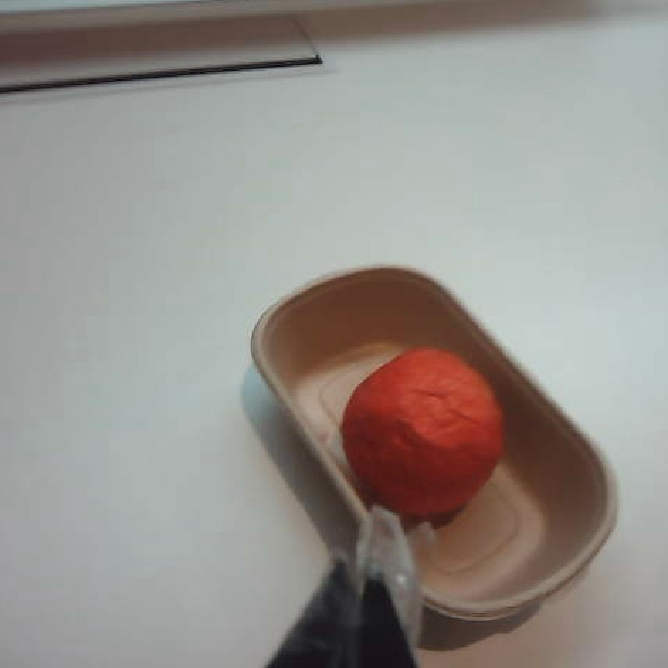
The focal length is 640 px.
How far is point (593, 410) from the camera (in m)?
0.37
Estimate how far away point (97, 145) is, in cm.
47.8
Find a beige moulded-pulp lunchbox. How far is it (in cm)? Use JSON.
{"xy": [541, 518], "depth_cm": 31.1}
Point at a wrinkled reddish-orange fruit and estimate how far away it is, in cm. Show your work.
Location: (421, 426)
Endpoints: (369, 487), (481, 376)
Apparent size = √((481 − 369)² + (487 − 376)²) = 158 px
True size ≈ 7.0 cm
Distance from the camera = focal length × true size / apparent size = 640 × 7.0 / 158 = 28.4 cm
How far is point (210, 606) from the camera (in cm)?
27.4
